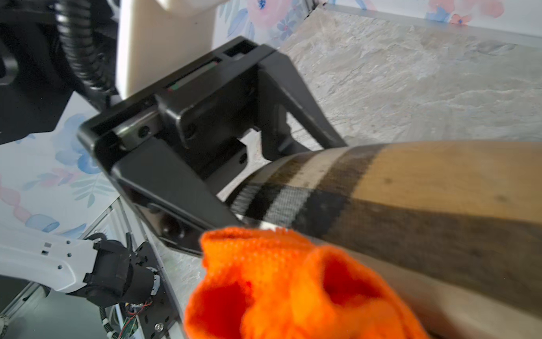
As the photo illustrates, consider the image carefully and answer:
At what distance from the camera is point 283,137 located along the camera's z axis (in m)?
0.17

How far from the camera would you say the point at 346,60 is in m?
0.60

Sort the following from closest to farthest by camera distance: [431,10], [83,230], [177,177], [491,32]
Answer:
1. [177,177]
2. [491,32]
3. [431,10]
4. [83,230]

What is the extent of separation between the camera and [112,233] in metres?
0.68

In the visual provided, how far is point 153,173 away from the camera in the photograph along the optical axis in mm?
108

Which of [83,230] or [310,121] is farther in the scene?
[83,230]

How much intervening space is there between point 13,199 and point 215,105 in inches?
28.27

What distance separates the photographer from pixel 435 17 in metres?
0.54

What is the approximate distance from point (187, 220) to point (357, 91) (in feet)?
1.67

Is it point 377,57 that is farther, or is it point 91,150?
point 377,57

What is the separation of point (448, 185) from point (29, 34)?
0.720 feet

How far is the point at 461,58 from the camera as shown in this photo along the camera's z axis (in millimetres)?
460

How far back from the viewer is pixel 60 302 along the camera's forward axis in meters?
0.63

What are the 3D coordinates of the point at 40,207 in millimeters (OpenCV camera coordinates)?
(-532, 83, 649)

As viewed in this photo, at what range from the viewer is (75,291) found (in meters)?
0.42

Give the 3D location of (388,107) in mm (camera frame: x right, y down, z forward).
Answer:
(221, -108, 483)

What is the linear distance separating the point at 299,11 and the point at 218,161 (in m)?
0.79

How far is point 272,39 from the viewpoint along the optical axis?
796mm

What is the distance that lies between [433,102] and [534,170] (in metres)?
0.47

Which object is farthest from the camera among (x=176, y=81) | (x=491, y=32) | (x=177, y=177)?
(x=491, y=32)

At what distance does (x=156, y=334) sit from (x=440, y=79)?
659mm

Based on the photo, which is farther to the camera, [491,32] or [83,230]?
[83,230]

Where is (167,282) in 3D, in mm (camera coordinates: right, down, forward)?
(-200, 206, 528)
